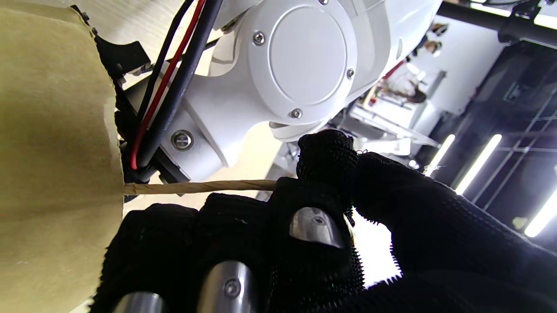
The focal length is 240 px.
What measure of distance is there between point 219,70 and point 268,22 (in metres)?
0.040

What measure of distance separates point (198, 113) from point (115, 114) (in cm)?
4.7

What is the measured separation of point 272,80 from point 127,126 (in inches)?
3.25

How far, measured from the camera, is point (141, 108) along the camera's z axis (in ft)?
0.407

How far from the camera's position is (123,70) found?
0.433 feet

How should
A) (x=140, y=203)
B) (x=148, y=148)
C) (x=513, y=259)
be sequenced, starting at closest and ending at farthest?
(x=513, y=259), (x=148, y=148), (x=140, y=203)

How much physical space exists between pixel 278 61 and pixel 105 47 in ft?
0.309

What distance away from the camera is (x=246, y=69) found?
0.125 metres

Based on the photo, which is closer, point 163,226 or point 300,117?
point 163,226

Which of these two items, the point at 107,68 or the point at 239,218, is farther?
the point at 107,68

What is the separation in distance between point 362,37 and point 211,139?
0.112m

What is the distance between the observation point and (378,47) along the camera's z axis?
0.153 m

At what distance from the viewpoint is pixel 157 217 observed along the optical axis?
0.220 ft

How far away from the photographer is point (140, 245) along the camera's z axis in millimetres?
60

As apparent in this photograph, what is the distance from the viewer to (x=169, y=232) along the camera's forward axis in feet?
0.208

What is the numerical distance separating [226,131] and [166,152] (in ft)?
0.115

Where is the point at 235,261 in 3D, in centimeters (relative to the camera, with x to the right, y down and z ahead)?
(-0.8, 2.4, 5.4)

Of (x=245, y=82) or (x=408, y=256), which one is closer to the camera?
(x=408, y=256)

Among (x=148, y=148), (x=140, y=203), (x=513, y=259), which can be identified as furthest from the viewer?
(x=140, y=203)

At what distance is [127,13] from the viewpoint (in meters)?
0.220

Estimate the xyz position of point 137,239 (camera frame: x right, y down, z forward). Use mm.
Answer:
(-35, 21, 61)

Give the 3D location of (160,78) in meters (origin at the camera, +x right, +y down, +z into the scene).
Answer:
(-0.059, -0.043, 0.128)

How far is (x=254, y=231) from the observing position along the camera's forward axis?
63 mm
